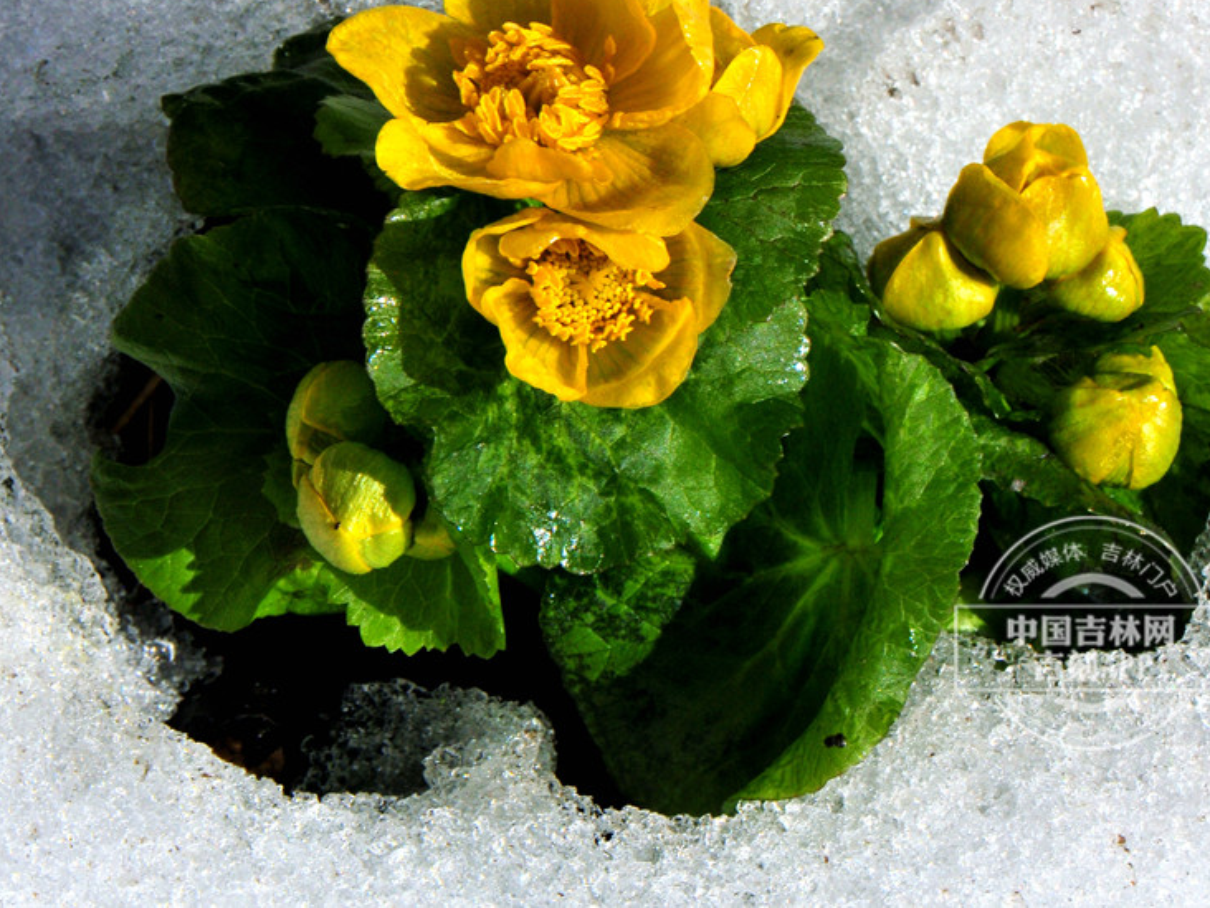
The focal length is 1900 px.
Guess how far the surface at (607, 673) is from the lens. [millimetres] Just the number.
222

Give the depth of the yellow flower near (541, 81) relative to the camera. [millimetres] Just the number.
181

How far off is the surface at (729, 554) from whoever took this picture in millimetres? Just the number.
228

